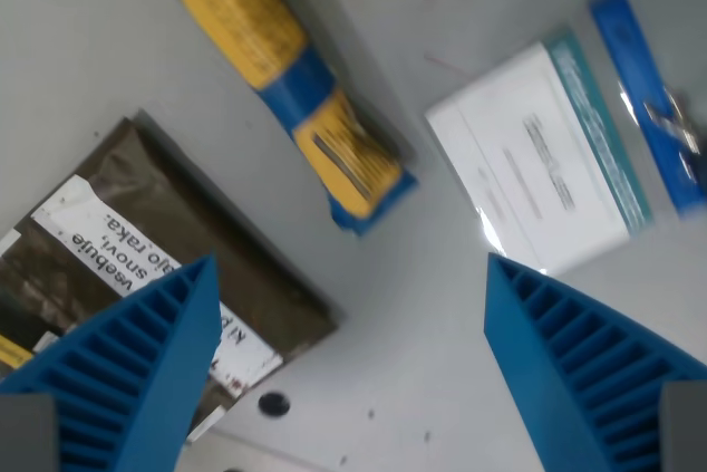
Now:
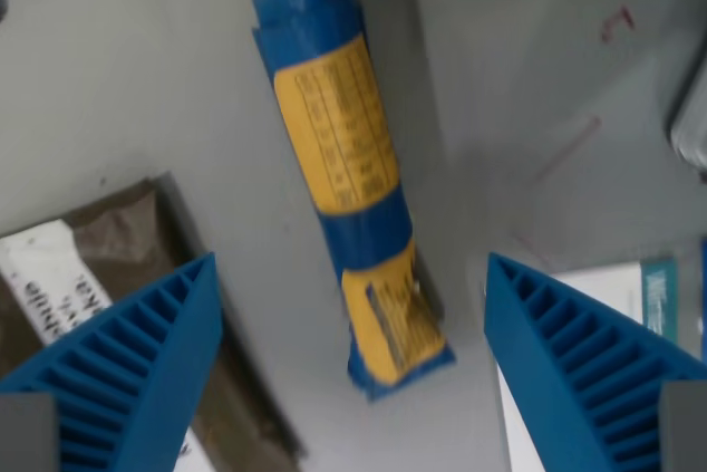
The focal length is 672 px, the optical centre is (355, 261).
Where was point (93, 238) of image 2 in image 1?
[104, 181]
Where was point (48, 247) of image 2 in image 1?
[76, 200]
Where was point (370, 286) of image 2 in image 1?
[315, 134]
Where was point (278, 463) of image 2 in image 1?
[315, 324]
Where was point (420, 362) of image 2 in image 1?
[385, 189]
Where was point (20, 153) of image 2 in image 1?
[29, 133]
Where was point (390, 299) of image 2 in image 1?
[335, 140]
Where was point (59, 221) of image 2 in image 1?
[76, 176]
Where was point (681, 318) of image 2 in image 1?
[602, 84]
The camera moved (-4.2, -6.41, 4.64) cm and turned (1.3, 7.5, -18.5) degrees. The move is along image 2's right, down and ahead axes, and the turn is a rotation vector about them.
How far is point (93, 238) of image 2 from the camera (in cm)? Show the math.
Match in image 1: (104, 181)
Lens distortion: small
With the camera's turn undone = (104, 181) rotated by (-1.3, -7.5, 18.5) degrees = (40, 98)
Parallax in y = 98 - 238 = -140 px
Pixels from centre = 98 - 261 = -163 px
Depth = (focal length * move down - pixels from centre * move ahead) / parallax = (672 * (-6.41) - (-163) * 4.64) / (-140) = (-4307.52 - (-756.32)) / (-140) = -3551.2 / (-140) = 25.4 cm
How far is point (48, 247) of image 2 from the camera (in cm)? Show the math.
Match in image 1: (76, 200)
Lens distortion: small
With the camera's turn undone = (76, 200) rotated by (-1.3, -7.5, 18.5) degrees = (3, 107)
Parallax in y = 107 - 247 = -140 px
Pixels from centre = 107 - 261 = -154 px
Depth = (focal length * move down - pixels from centre * move ahead) / parallax = (672 * (-6.41) - (-154) * 4.64) / (-140) = (-4307.52 - (-714.56)) / (-140) = -3592.96 / (-140) = 25.7 cm
